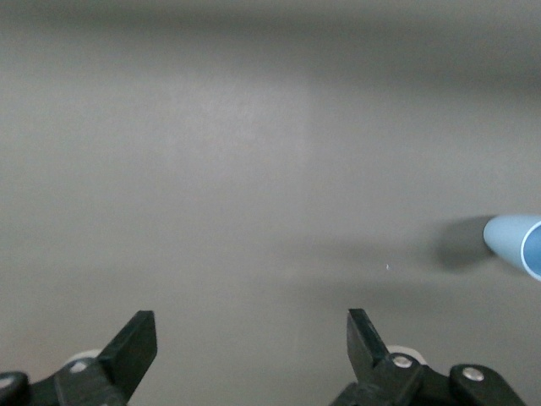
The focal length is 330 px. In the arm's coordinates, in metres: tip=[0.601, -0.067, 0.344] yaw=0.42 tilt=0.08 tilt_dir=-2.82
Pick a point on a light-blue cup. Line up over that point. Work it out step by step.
Light-blue cup: pixel (511, 236)
Going straight down, the gripper lands at: (283, 228)
Error right in the picture: about 0.294 m
Error up in the picture: about -0.001 m
Picture right, in the arm's axes = (cos(yaw), sin(yaw)) = (cos(0.42), sin(0.42)) = (0.913, 0.408)
Picture up, in the arm's axes = (-sin(yaw), cos(yaw)) = (-0.408, 0.913)
Move = error right * picture right + error up * picture up = 0.294 * (0.913, 0.408) + (-0.001) * (-0.408, 0.913) = (0.269, 0.119) m
New position = tip + move = (0.601, -0.067) + (0.269, 0.119) = (0.870, 0.052) m
Length of the move = sqrt(0.269^2 + 0.119^2) = 0.294 m
Lined up before the move (within 0.02 m)? 0.294 >= 0.02, so no
